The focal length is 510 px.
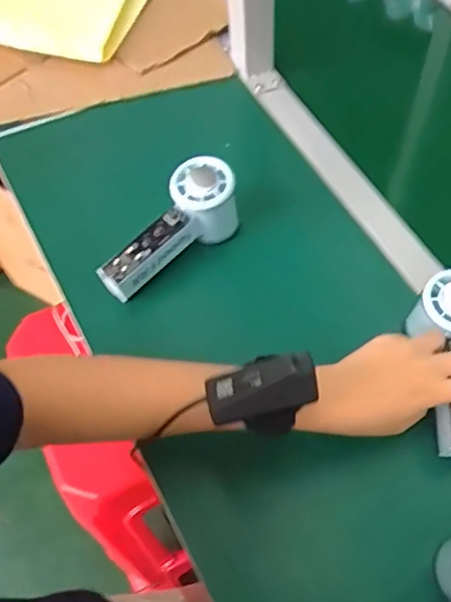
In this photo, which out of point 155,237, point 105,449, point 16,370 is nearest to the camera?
point 16,370

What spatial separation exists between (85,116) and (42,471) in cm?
73.5

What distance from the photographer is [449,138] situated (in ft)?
3.086

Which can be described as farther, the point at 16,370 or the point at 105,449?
the point at 105,449

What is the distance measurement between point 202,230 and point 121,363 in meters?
0.188

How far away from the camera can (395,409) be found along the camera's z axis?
360 millimetres

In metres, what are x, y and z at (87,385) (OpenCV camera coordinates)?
(-0.090, 0.061, 0.353)

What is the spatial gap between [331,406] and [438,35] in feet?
2.338

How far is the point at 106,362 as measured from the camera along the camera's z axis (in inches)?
14.46

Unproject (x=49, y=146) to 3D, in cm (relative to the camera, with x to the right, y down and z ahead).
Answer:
(-20.0, -16.9, 68.1)

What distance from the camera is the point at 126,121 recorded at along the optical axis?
68.5cm

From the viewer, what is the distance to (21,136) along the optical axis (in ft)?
2.153

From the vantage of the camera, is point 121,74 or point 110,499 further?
point 121,74

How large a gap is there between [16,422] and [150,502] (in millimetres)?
353

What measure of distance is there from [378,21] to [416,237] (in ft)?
1.342

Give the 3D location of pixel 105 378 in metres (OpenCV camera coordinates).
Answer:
(-0.079, 0.057, 0.356)

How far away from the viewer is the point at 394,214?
3.380ft

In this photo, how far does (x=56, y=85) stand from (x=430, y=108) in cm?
58.4

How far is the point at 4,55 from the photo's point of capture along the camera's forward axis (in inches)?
28.04

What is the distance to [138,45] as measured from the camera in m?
0.770

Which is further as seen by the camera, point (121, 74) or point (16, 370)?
point (121, 74)

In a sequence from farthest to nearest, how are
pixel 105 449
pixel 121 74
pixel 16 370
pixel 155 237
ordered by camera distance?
pixel 121 74, pixel 105 449, pixel 155 237, pixel 16 370

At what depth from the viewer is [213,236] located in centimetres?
52.7
